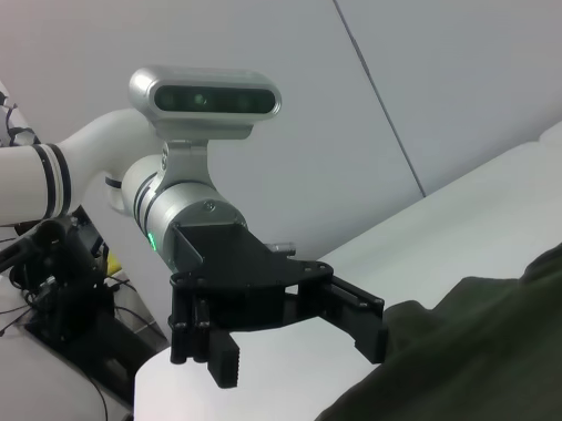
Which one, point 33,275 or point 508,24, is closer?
point 508,24

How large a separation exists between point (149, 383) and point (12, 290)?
39.27 inches

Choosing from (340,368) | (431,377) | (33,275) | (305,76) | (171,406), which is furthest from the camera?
(33,275)

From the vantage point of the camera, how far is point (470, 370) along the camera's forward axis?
51.3cm

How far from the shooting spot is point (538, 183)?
76.9cm

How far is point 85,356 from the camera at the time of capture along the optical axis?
1.77 metres

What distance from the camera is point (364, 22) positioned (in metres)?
0.86

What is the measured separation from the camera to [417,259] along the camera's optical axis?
754 mm

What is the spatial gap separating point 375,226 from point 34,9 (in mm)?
499

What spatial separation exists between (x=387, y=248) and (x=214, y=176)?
24.4 centimetres

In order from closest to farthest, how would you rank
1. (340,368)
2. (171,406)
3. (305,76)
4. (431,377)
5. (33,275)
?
(431,377), (340,368), (171,406), (305,76), (33,275)

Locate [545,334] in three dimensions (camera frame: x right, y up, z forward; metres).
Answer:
(0.200, -0.093, 0.508)

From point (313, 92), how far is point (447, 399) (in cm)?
47.9

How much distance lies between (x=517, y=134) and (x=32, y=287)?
1.19 m

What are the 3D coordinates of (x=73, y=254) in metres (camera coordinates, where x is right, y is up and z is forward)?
(-0.485, -0.102, 1.604)

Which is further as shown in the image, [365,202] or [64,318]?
[64,318]

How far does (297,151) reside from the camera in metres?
0.89

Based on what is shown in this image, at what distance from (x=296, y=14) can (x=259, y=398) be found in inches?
18.33

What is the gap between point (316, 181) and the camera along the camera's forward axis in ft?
2.97

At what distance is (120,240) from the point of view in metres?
0.89

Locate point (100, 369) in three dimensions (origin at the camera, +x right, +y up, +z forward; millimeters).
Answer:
(-467, -412, 1784)

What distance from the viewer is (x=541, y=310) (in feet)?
1.75

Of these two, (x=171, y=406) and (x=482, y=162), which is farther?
(x=482, y=162)
